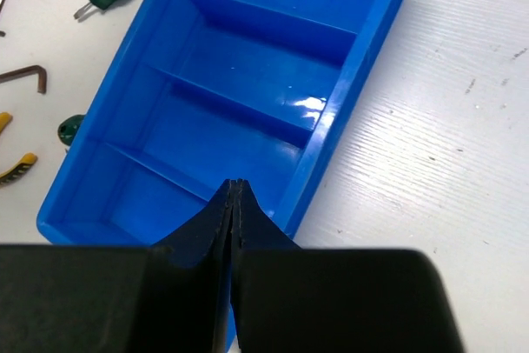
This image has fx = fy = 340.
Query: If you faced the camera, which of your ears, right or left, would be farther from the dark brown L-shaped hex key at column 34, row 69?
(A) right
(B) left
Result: B
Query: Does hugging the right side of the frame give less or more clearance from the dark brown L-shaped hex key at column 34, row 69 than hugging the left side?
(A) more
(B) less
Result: A
